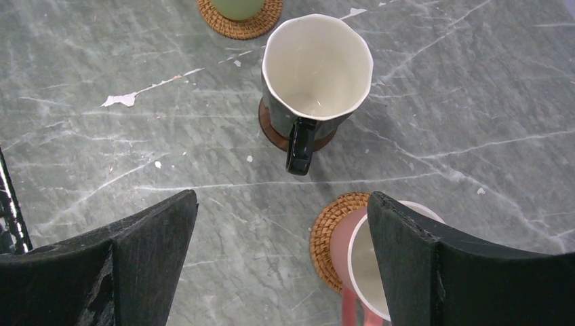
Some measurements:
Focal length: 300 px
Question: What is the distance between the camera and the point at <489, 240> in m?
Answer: Approximately 0.327 meters.

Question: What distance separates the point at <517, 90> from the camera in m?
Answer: Maybe 0.368 meters.

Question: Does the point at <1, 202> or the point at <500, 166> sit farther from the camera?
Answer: The point at <500, 166> is the farther one.

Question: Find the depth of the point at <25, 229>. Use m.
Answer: About 0.281 meters.

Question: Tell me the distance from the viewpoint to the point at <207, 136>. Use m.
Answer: 0.317 meters from the camera.

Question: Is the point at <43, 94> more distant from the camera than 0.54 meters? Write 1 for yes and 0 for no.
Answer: 0

